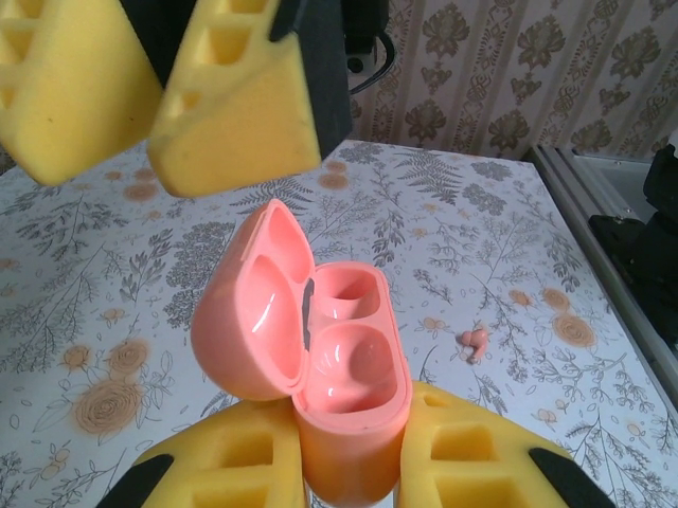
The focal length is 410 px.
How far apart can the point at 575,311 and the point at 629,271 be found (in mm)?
103

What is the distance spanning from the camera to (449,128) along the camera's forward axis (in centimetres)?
69.0

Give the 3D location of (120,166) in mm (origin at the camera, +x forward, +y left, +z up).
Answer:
(534, 290, 115)

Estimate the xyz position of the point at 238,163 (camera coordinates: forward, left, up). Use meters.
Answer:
(0.091, 0.023, 0.020)

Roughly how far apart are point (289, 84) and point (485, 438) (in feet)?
0.246

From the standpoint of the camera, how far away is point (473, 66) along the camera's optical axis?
624 millimetres

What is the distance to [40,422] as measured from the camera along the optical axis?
280 millimetres

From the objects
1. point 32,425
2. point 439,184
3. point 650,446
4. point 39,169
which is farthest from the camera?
point 439,184

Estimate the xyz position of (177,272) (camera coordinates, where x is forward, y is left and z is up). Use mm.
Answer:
(400, 160, -17)

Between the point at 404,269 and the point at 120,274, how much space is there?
0.918 ft

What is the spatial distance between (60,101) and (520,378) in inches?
14.02

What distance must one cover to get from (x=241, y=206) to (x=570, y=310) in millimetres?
375

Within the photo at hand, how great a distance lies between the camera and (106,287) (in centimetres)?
37.7

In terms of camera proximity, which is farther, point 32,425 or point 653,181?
point 653,181

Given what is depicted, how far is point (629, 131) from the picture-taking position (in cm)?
67.5

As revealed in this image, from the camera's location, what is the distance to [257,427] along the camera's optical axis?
69 millimetres

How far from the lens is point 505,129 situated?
0.686m

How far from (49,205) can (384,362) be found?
20.23 inches

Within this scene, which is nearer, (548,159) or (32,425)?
(32,425)

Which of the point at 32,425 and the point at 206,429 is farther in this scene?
the point at 32,425

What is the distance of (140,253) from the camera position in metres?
0.415

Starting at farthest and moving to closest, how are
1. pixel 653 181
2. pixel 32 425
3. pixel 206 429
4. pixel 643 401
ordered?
pixel 653 181, pixel 643 401, pixel 32 425, pixel 206 429

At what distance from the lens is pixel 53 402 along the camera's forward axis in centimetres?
29.1
